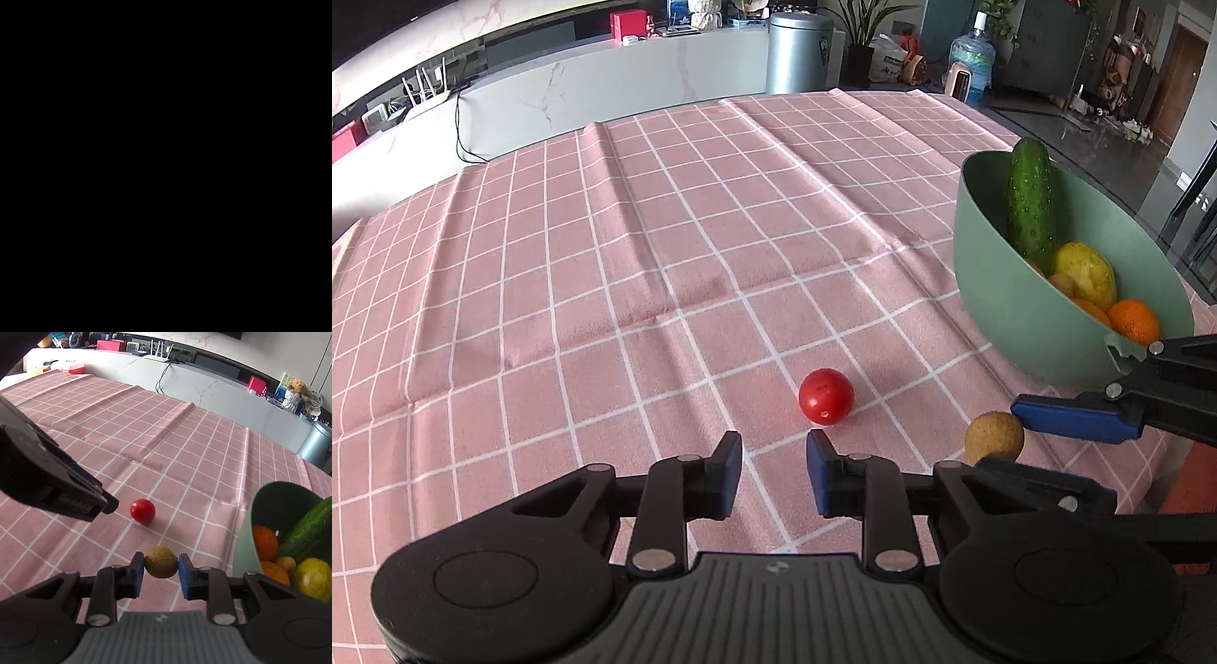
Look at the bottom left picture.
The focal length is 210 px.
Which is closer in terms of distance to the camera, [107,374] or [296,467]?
[296,467]

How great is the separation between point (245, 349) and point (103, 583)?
1.944m

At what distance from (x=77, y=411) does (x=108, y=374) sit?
1.597 m

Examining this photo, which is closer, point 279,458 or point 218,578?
point 218,578

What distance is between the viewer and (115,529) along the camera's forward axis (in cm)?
22.7

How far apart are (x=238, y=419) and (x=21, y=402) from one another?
5.099 feet

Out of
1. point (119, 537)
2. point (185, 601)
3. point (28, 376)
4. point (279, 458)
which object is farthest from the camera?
point (28, 376)

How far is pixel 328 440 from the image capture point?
115.0 centimetres

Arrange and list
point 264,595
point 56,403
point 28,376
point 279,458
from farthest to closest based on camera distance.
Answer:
point 28,376, point 279,458, point 56,403, point 264,595

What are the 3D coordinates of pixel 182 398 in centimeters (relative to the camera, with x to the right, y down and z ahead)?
(13.5, -81.6, 161.7)

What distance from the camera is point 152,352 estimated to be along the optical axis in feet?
5.232

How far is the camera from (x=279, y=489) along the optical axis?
0.226m

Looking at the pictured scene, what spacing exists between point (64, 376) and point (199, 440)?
52.4cm

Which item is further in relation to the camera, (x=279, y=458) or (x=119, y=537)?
(x=279, y=458)

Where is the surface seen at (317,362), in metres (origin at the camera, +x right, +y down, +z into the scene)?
(1.275, -1.159, 1.170)

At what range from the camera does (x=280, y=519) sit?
252 millimetres

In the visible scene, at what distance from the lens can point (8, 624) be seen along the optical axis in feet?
0.138

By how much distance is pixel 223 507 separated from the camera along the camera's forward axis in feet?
0.950

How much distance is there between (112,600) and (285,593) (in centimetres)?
6.5

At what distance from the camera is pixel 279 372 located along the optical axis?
55.00 inches

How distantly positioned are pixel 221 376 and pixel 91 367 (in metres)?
1.173

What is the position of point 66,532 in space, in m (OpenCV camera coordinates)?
(-0.106, 0.036, 0.209)

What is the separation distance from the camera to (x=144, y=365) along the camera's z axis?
1513mm
